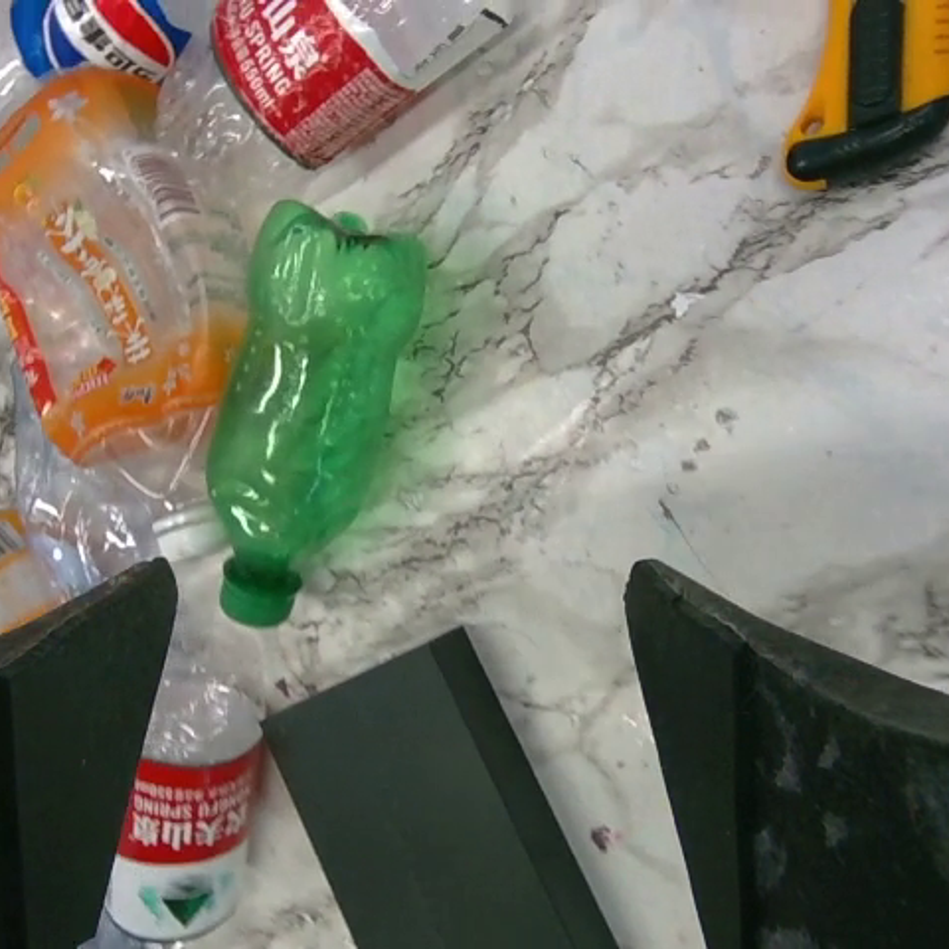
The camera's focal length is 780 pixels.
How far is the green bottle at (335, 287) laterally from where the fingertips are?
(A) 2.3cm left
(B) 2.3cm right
A
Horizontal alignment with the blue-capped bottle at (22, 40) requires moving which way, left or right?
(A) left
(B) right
A
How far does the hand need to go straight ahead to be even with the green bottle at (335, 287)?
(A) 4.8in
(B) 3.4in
A
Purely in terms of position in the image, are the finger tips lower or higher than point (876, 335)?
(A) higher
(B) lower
B
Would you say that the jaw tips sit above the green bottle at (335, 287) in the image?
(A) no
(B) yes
A
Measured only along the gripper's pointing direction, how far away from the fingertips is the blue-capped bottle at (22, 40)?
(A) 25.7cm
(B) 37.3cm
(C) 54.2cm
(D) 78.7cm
A
